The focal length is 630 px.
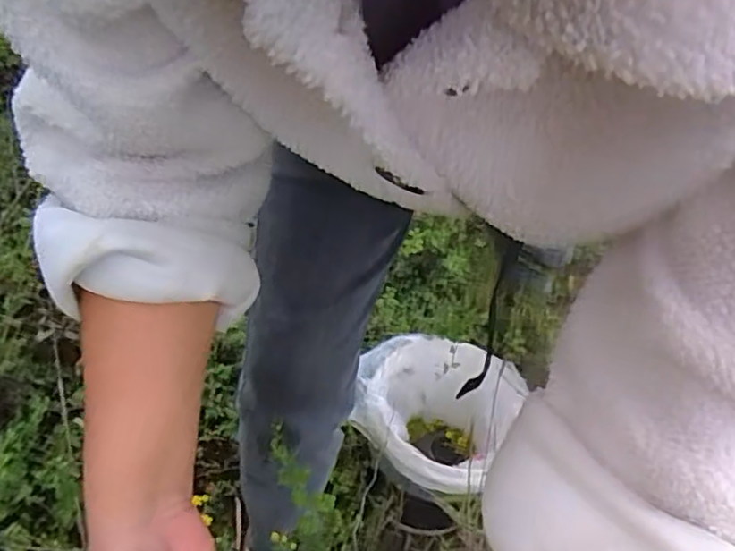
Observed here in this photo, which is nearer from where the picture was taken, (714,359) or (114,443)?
(714,359)

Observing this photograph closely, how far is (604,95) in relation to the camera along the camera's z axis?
21.1 cm

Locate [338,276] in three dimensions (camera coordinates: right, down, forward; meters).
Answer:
(-0.026, 0.001, 0.576)

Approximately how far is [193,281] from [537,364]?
687 mm

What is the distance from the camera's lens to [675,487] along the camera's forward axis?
0.677ft

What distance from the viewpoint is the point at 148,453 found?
0.33 metres

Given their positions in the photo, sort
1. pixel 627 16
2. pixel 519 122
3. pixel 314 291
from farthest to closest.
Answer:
pixel 314 291
pixel 519 122
pixel 627 16

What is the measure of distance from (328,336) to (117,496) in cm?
29.0

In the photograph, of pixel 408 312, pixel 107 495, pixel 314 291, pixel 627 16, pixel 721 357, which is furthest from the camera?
pixel 408 312

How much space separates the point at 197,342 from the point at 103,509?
9.8 centimetres

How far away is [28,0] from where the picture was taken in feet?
0.91

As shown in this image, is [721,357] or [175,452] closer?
[721,357]

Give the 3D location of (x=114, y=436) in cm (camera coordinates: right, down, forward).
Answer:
(-12.8, 8.2, 32.0)

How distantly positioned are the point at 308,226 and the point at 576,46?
430mm

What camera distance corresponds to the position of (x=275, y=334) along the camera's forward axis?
565mm

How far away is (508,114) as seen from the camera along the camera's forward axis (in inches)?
9.72

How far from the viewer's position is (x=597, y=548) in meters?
0.21

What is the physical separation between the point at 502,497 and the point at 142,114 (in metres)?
0.23

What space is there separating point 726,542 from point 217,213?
280 mm

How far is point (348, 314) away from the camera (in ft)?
1.95

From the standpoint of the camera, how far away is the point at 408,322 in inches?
50.63

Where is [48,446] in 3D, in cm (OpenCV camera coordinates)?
(-32.3, 17.3, 64.1)
